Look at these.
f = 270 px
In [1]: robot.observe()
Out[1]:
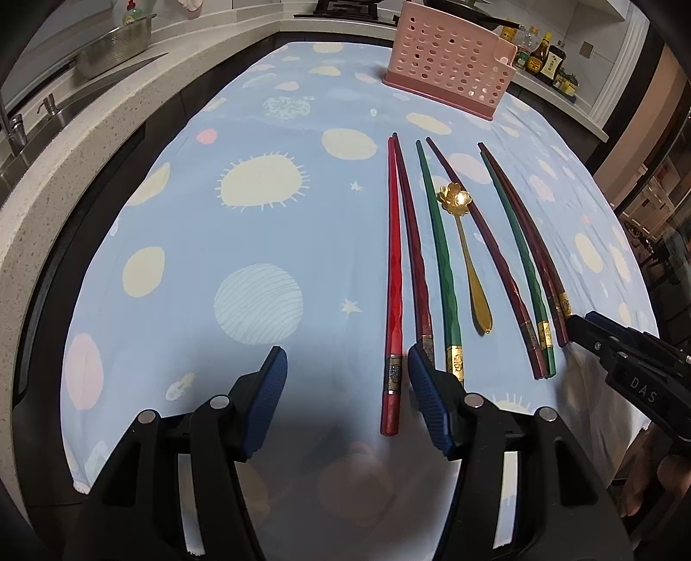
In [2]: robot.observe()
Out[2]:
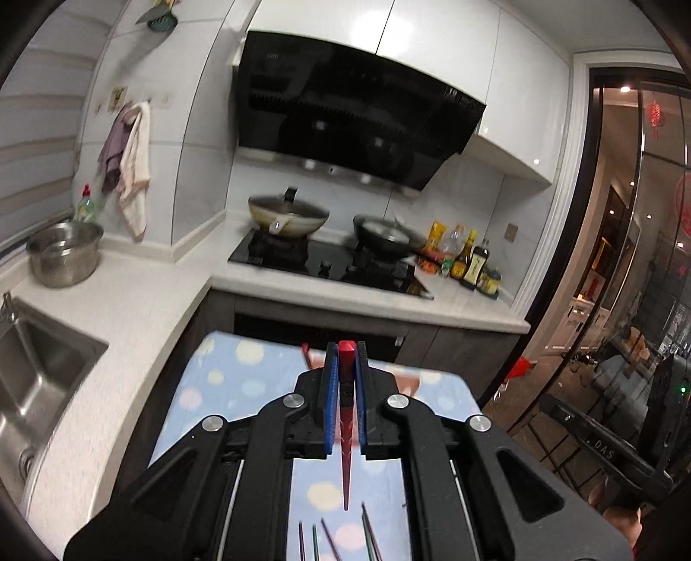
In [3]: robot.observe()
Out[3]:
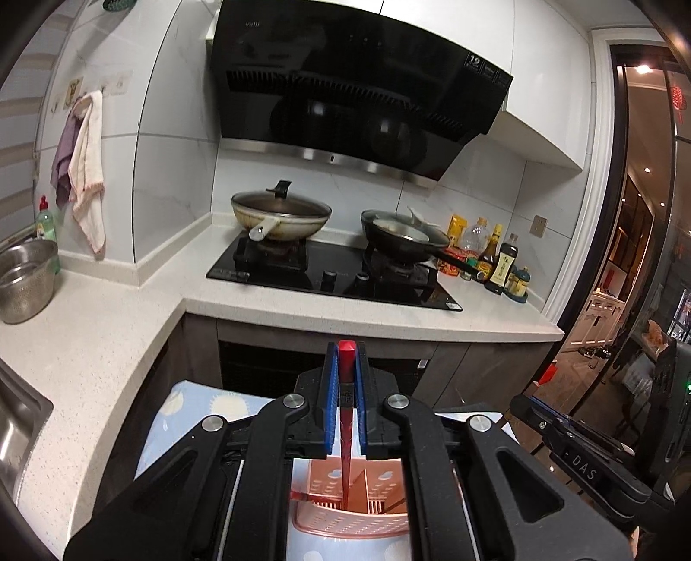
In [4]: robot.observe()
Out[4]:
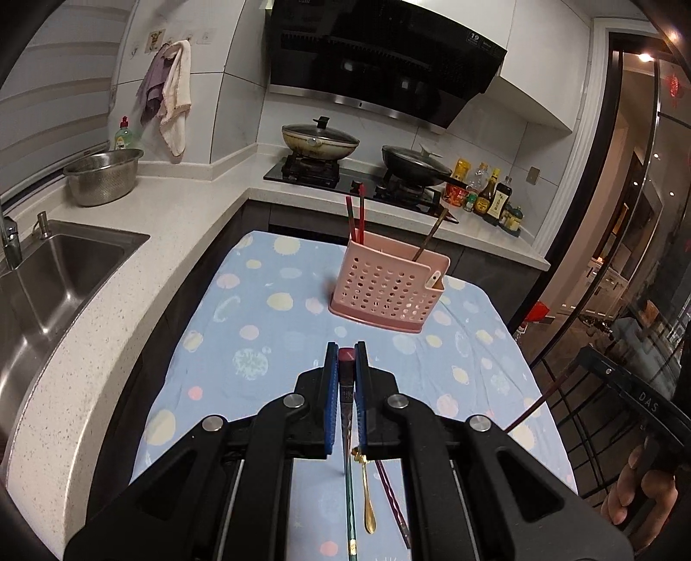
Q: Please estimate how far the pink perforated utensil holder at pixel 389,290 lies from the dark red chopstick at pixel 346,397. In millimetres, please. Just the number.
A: 330
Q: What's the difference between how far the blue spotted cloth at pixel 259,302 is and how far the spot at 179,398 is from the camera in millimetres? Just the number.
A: 182
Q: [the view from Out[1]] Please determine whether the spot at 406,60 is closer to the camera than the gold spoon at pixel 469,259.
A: No
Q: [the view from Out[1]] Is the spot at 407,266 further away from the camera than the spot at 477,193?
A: No
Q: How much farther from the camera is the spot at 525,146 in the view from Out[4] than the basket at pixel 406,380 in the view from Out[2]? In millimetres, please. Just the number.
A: 731
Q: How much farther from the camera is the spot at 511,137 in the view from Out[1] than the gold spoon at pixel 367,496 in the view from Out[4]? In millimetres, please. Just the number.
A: 67
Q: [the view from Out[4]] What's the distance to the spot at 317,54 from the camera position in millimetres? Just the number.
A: 807
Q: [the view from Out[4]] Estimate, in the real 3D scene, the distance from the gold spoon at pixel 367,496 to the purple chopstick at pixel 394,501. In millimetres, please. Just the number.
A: 32
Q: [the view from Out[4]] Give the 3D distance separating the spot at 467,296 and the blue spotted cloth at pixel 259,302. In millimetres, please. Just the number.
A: 519
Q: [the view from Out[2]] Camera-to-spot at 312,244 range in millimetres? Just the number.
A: 1200
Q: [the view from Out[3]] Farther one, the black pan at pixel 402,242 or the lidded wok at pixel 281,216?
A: black pan
